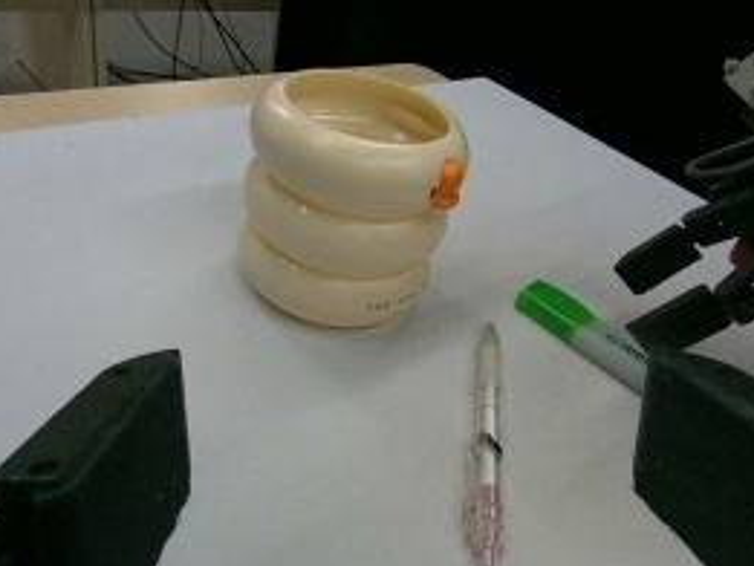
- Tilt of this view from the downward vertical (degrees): 55
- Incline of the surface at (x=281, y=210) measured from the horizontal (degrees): 78
